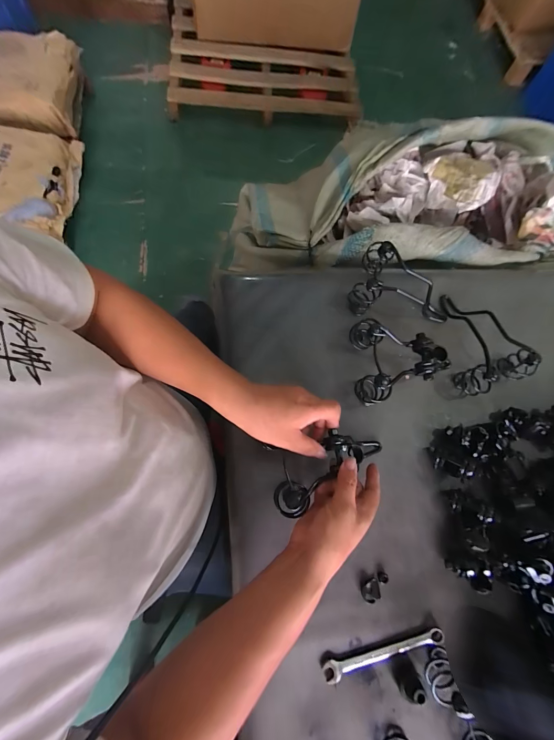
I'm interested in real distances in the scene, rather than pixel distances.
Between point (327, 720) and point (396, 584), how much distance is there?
0.579ft

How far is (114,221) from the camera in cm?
136.5

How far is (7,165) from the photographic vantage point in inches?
42.60

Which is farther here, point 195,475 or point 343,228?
point 343,228

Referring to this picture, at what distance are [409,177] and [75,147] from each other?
1385 mm

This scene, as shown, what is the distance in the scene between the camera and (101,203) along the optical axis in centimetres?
138.2

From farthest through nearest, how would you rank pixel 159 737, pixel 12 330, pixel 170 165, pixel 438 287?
1. pixel 170 165
2. pixel 438 287
3. pixel 159 737
4. pixel 12 330

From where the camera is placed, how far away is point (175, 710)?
26.0 centimetres

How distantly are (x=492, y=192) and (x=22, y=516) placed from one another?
0.830 metres

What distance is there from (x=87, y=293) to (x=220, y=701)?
0.400 m

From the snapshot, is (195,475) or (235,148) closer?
(195,475)

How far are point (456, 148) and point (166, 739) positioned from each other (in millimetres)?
1025

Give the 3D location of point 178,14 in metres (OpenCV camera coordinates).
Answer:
(-0.543, -1.965, 1.657)

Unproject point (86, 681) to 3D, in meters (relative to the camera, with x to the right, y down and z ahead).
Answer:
(-0.127, 0.208, 0.199)

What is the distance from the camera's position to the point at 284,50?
5.244ft

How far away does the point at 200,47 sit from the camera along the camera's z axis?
60.70 inches

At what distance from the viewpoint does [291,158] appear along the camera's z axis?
1583 mm

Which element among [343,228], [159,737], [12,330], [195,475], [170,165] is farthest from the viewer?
[170,165]

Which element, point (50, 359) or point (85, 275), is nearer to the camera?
point (50, 359)

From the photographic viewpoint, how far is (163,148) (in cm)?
150.2

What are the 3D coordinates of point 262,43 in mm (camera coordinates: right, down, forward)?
(-77, -1711, 1570)

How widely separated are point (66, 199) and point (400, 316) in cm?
134.2

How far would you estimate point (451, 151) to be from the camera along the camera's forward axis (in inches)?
26.19
